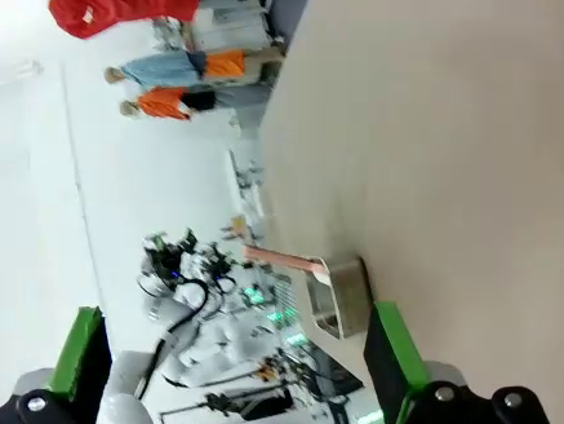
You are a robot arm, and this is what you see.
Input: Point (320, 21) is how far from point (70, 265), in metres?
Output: 4.3 metres
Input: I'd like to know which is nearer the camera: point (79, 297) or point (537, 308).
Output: Point (537, 308)
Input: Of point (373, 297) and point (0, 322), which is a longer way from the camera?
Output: Point (0, 322)
